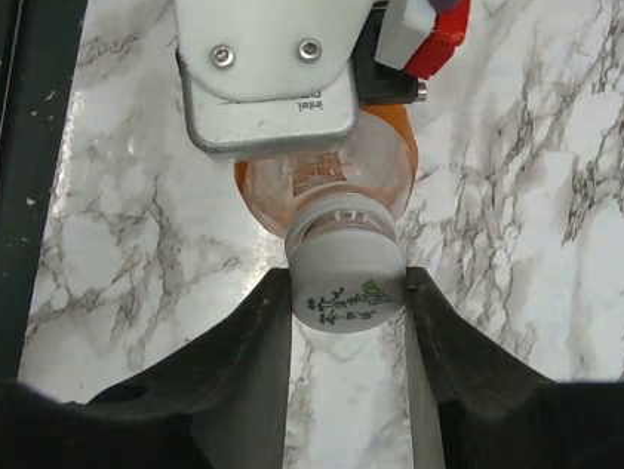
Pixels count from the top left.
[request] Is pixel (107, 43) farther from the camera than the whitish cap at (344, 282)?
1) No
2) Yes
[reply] 2
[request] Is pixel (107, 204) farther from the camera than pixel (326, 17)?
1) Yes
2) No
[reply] 1
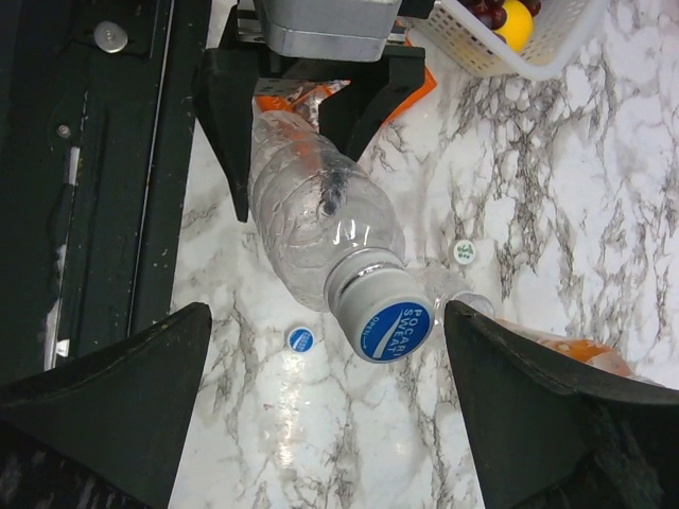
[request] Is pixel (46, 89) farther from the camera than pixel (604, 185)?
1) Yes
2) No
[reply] 2
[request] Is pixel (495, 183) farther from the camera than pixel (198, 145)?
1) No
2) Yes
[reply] 2
